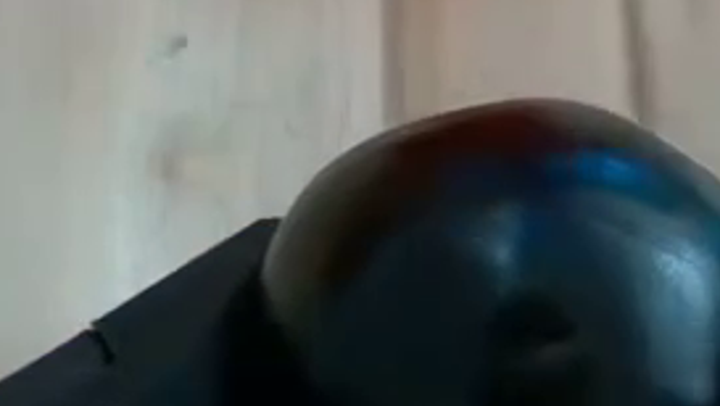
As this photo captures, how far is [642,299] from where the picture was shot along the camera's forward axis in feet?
0.241

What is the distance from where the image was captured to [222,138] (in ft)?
0.461

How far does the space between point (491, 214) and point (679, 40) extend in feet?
0.292

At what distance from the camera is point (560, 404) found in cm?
7.3

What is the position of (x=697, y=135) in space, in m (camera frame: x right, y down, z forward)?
(0.059, -0.012, 0.145)

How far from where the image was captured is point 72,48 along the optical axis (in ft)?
0.464

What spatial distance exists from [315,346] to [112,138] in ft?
0.240

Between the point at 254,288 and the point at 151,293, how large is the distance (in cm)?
1.0

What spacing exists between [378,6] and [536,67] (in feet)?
0.096

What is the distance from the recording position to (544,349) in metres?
0.074

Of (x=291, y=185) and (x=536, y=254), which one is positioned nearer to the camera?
(x=536, y=254)

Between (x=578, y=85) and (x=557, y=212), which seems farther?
(x=578, y=85)

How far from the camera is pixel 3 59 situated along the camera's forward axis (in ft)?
0.462

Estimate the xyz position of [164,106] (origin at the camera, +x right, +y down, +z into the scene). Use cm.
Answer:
(-3.1, -1.6, 14.1)

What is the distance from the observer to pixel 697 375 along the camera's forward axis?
73mm

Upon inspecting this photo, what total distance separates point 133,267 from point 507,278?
0.258ft

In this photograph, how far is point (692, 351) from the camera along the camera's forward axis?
7.3 cm

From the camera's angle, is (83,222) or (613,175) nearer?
(613,175)

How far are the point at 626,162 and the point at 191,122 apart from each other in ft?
0.266

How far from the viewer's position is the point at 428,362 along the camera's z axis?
7.6cm

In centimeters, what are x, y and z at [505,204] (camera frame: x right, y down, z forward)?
(1.3, 0.0, 7.6)
